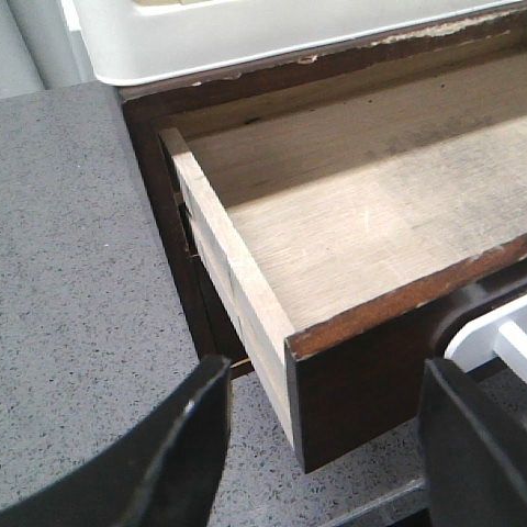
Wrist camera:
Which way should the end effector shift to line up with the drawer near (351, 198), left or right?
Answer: right
